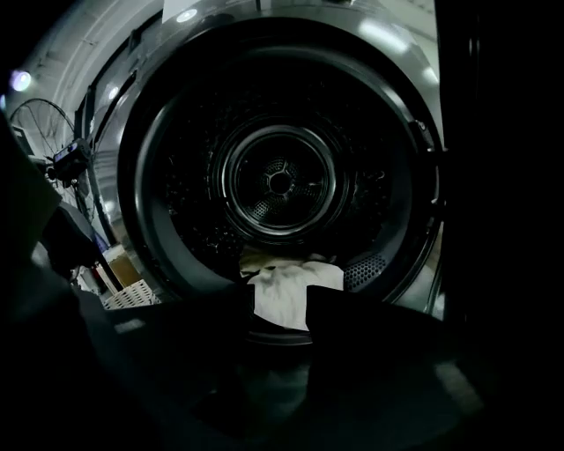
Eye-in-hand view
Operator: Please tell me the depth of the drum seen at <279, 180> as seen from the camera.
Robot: 57 centimeters.
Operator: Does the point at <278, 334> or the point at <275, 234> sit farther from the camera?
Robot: The point at <275, 234>.
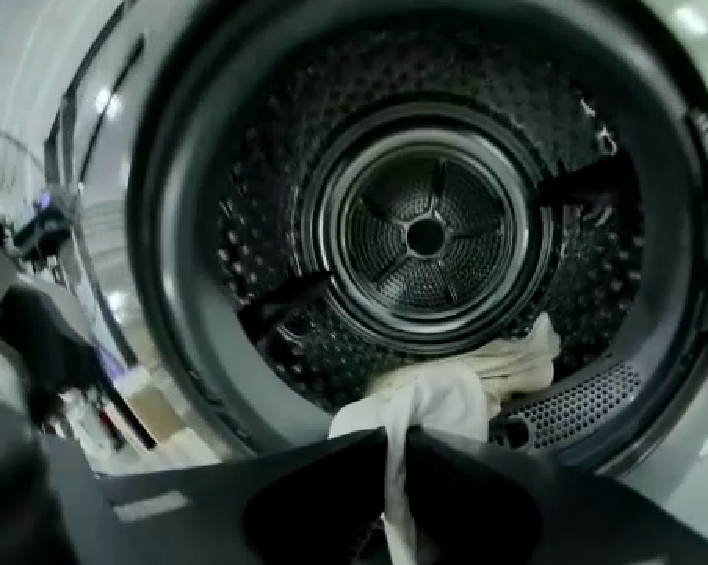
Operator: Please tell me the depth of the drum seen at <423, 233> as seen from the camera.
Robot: 55 centimeters.
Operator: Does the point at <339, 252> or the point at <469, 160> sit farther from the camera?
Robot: The point at <339, 252>.
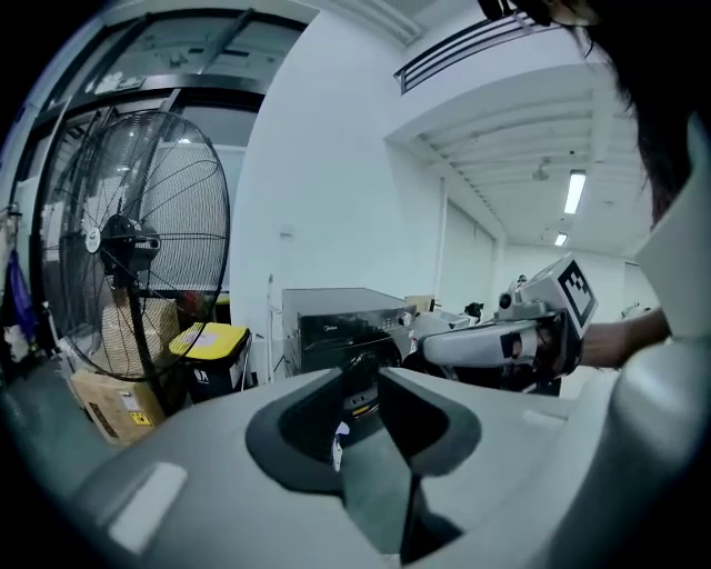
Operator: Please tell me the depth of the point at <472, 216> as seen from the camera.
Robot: 293 centimeters.
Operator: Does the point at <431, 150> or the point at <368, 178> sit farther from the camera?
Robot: The point at <431, 150>.
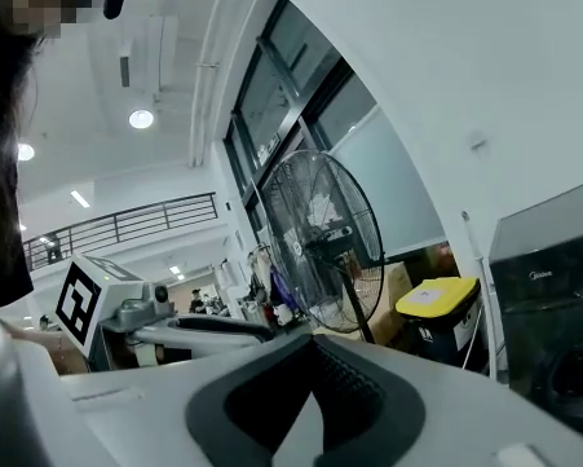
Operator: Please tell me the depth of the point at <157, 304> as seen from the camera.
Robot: 17 centimeters.
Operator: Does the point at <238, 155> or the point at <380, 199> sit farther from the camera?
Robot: The point at <238, 155>.
